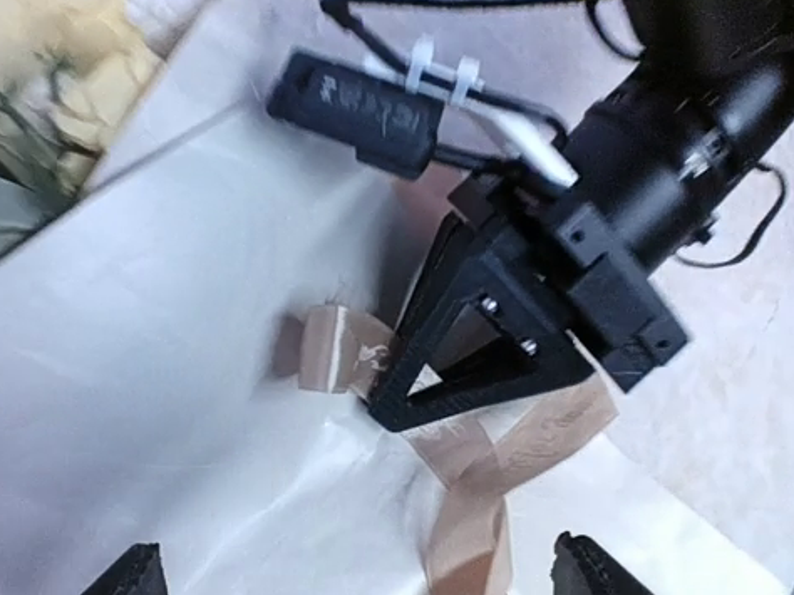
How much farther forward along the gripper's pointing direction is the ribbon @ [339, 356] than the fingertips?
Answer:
10.0 cm.
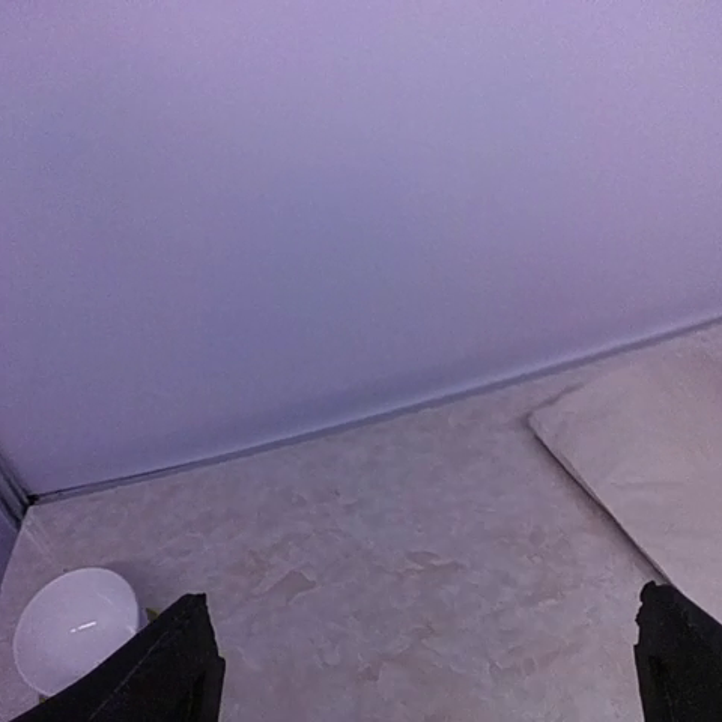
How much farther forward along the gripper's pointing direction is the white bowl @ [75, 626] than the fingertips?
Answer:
14.1 cm.
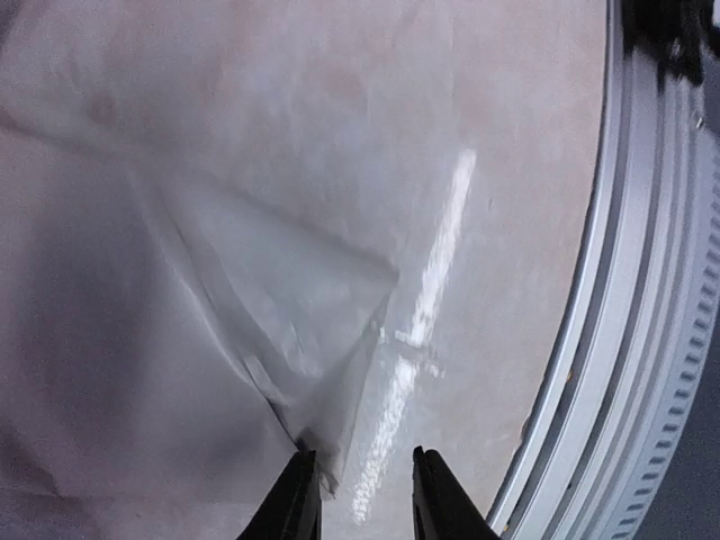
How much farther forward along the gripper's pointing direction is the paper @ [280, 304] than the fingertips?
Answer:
6.5 cm.
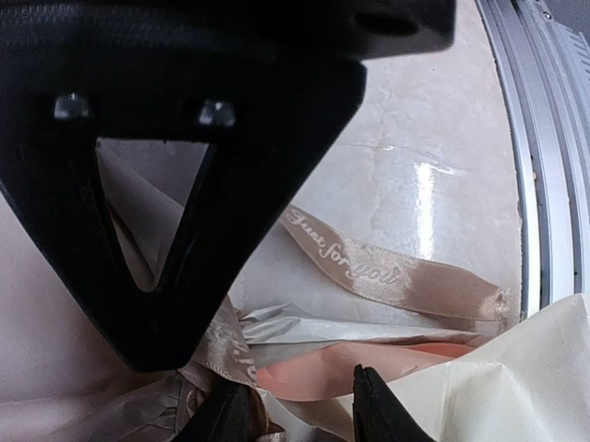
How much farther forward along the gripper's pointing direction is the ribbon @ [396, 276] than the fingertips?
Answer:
6.2 cm.
